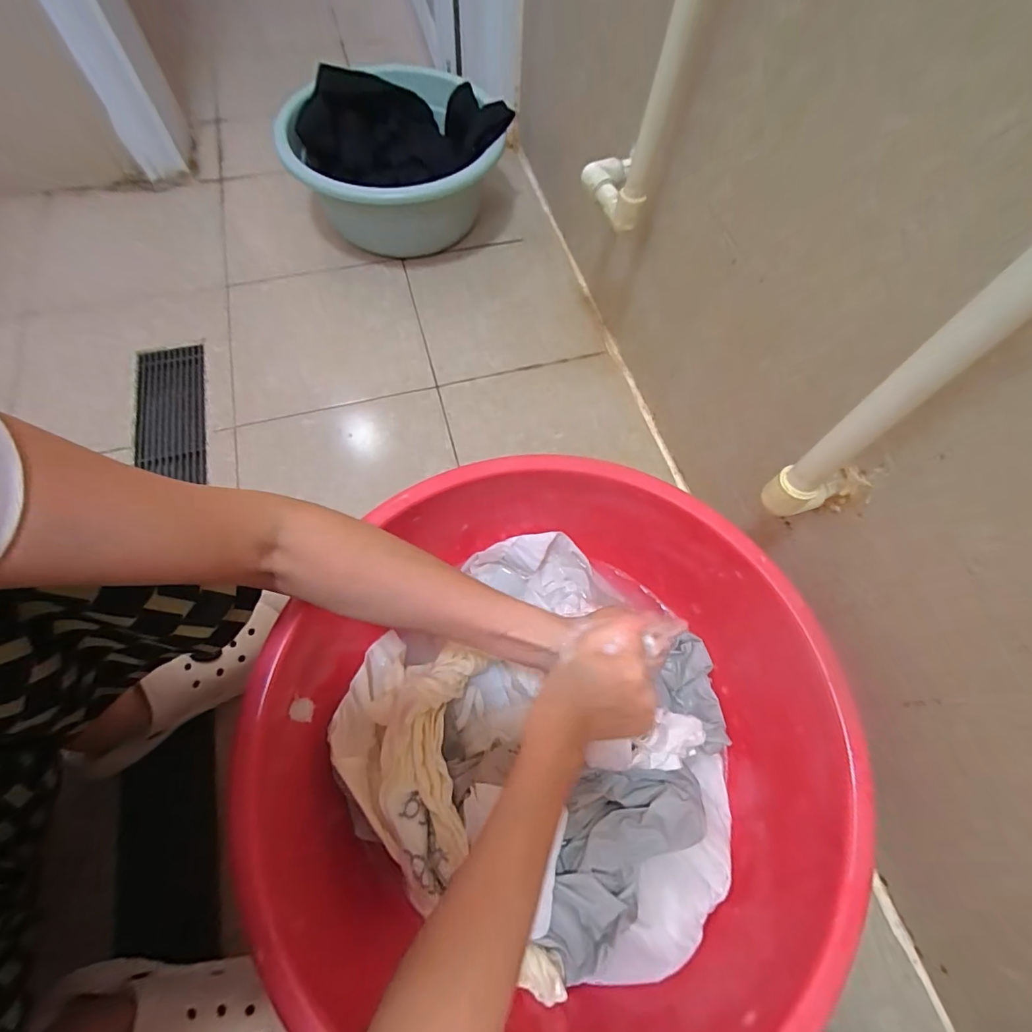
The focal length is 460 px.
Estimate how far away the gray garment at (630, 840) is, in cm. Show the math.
Endpoints: (700, 652), (608, 984)
Actual size: about 33.0 cm
Size in pixels = sqrt((700 - 608)^2 + (984 - 652)^2) = 345 px
Depth = focal length * actual size / size in pixels = 460 * 33.0 / 345 = 44.0 cm
